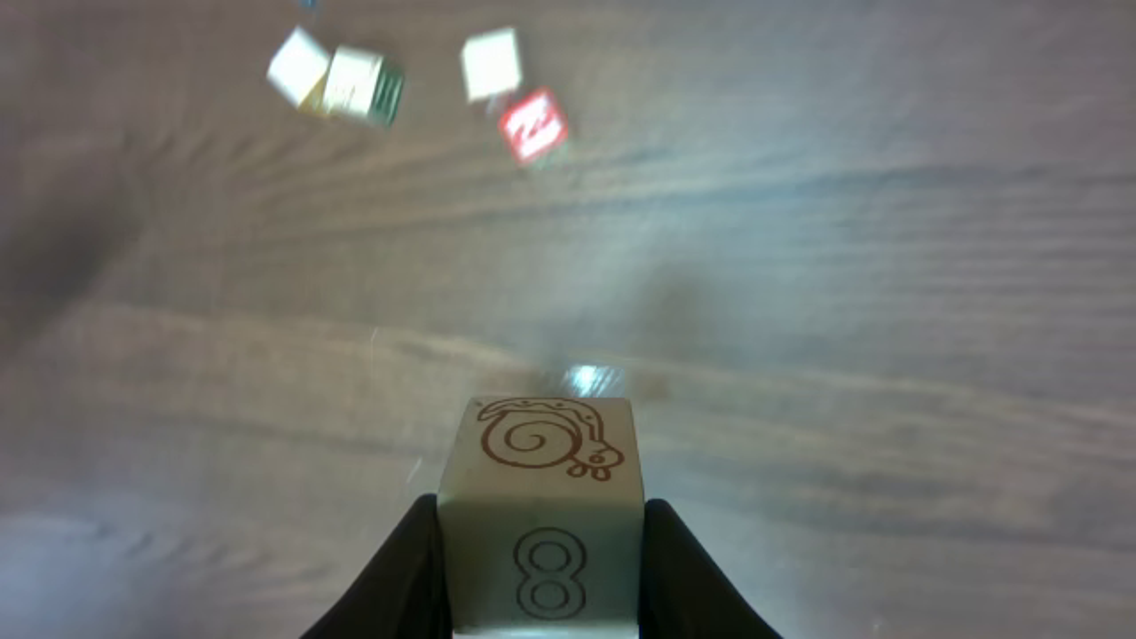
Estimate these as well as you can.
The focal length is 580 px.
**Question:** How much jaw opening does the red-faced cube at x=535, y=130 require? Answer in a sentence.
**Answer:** In reality, the red-faced cube at x=535, y=130 is 33 millimetres wide.

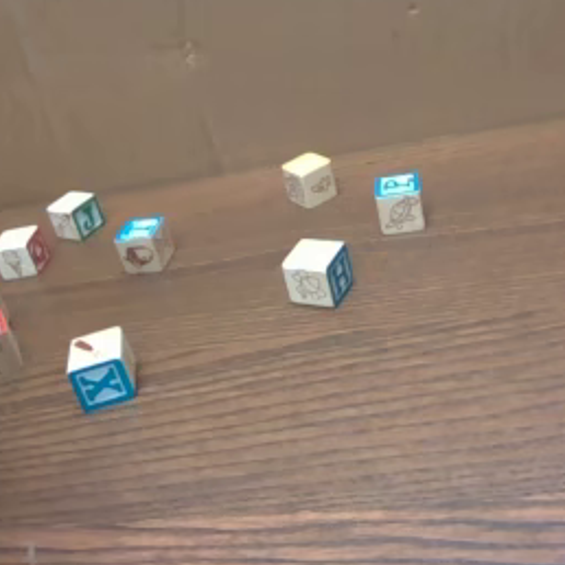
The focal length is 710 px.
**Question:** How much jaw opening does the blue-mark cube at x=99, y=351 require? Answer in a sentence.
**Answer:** In reality, the blue-mark cube at x=99, y=351 is 37 millimetres wide.

